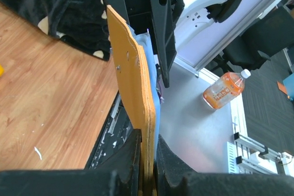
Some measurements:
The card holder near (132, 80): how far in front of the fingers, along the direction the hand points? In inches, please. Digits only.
0.5

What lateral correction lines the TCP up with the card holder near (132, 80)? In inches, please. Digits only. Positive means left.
+0.4

